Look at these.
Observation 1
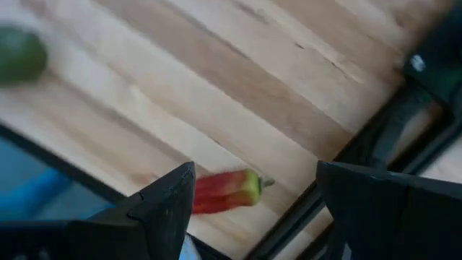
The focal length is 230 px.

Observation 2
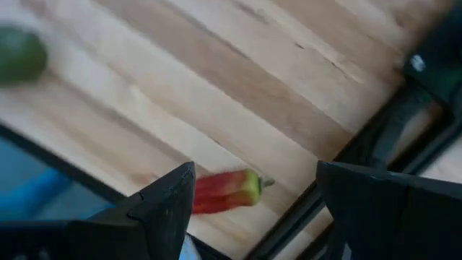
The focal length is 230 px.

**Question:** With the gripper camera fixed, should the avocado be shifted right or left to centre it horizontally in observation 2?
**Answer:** right

